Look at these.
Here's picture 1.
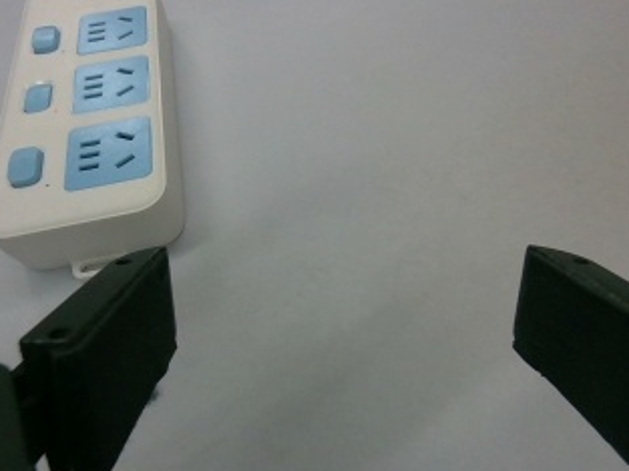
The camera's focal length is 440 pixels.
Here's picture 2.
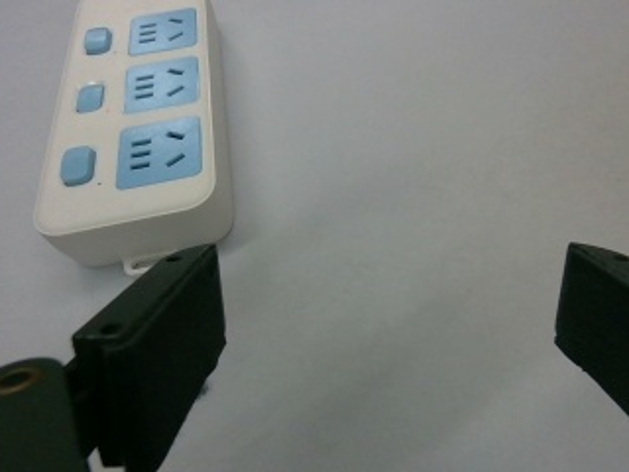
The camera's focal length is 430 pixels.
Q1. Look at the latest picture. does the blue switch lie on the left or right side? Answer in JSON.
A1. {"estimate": "left"}

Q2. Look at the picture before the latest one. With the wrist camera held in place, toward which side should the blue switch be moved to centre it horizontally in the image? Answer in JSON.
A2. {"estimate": "right"}

